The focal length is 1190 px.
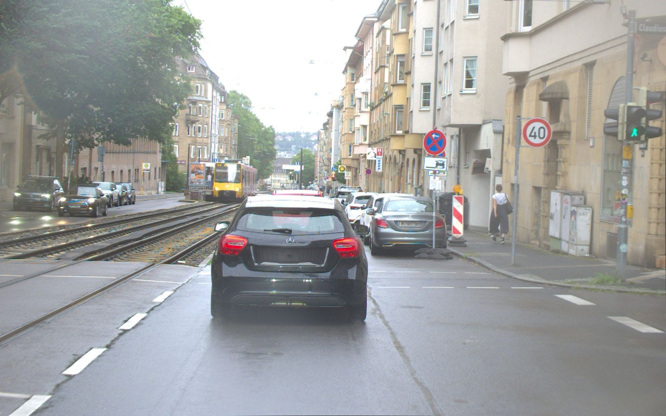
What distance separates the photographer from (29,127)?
69190 millimetres

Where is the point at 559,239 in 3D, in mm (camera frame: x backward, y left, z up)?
(-30262, -5815, -911)

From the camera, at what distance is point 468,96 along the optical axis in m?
43.7

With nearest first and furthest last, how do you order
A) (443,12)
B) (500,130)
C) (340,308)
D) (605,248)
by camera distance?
(340,308)
(605,248)
(500,130)
(443,12)

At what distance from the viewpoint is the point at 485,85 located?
43130mm

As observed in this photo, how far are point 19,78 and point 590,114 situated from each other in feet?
71.6

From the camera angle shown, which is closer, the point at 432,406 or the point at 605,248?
the point at 432,406

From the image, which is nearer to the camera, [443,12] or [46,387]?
[46,387]

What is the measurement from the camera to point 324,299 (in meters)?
12.6

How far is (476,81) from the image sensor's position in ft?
143

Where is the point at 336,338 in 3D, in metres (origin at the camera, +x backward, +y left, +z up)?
(-12.39, -0.06, -1.39)

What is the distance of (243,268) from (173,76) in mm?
52761

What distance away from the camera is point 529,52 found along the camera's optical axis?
34.5 meters

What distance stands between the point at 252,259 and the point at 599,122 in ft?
54.9

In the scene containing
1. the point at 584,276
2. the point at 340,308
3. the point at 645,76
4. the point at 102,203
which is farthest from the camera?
the point at 102,203

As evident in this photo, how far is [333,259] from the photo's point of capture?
41.5 feet

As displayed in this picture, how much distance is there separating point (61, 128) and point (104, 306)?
65.1 metres

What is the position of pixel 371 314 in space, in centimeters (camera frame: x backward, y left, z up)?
(-1281, -44, -119)

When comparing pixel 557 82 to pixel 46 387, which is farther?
pixel 557 82

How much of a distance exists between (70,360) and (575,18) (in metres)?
22.2

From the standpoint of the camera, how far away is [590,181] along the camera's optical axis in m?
27.2

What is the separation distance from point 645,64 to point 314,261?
12477 millimetres

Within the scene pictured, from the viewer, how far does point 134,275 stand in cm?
1911
